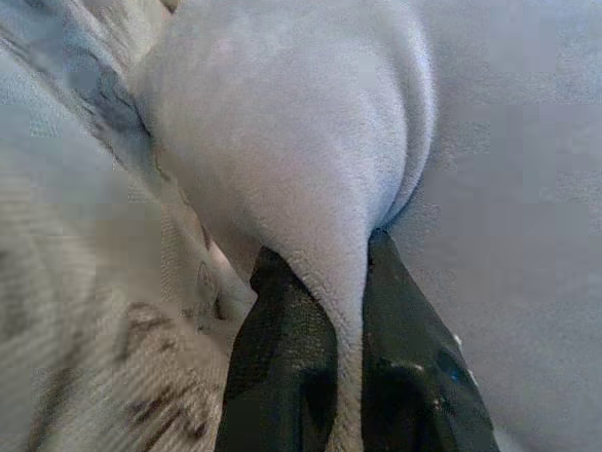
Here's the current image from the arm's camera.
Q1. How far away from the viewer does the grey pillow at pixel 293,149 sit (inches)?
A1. Roughly 3.1 inches.

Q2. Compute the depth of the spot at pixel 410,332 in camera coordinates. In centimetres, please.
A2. Roughly 6.1 centimetres.

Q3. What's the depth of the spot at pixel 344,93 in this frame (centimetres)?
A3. Roughly 8.7 centimetres.

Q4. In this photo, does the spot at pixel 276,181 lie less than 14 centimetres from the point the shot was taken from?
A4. Yes.

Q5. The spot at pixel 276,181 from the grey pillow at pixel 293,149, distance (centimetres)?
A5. Roughly 0.7 centimetres.

